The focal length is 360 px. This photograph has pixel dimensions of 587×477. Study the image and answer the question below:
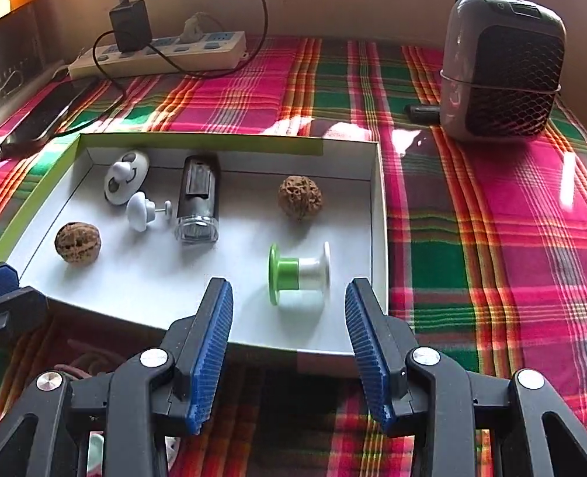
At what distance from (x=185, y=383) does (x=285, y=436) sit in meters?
0.10

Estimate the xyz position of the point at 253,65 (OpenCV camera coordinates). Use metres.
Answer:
(-0.049, -0.209, 0.397)

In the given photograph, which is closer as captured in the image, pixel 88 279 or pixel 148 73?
pixel 88 279

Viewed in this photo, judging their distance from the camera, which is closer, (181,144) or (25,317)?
(25,317)

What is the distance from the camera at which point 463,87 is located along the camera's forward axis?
0.24 m

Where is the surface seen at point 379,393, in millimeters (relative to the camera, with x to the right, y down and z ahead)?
(20, 37, 77)

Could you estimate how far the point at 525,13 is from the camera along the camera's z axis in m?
0.19

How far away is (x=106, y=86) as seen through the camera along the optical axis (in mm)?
394

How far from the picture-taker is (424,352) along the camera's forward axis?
0.08m

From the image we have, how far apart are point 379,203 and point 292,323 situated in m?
0.09

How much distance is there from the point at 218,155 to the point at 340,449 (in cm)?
20.7

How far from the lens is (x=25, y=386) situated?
158 millimetres

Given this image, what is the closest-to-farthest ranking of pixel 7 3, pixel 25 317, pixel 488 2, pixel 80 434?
pixel 80 434, pixel 25 317, pixel 488 2, pixel 7 3

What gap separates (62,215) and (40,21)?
1.535 feet

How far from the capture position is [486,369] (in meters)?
0.17

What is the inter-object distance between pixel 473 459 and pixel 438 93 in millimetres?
383

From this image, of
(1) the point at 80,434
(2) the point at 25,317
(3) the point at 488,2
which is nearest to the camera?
(1) the point at 80,434

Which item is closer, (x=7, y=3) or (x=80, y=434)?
(x=80, y=434)

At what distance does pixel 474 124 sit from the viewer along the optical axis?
25.9 cm

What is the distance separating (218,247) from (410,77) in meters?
0.31

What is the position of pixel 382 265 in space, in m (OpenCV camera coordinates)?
(0.045, 0.014, 0.180)

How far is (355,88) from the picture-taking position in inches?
13.98

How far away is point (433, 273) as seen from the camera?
20.7 centimetres
